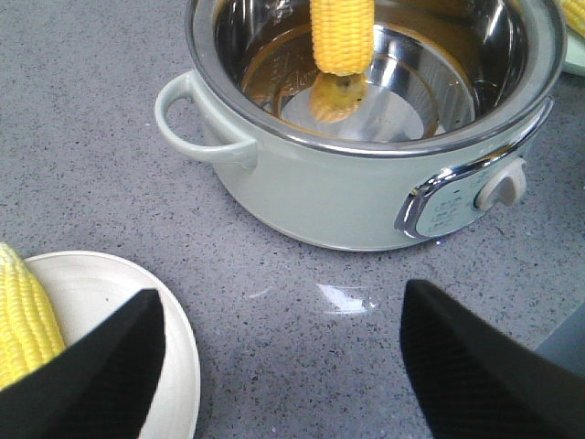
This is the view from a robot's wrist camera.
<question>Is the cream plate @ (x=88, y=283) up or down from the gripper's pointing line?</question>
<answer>Go down.</answer>
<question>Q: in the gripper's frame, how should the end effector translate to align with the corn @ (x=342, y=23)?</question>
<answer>Jog 1.6 inches right and 2.8 inches up.</answer>
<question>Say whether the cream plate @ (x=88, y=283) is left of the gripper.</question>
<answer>yes</answer>
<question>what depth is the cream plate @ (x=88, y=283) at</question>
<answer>13.0 inches or so.</answer>
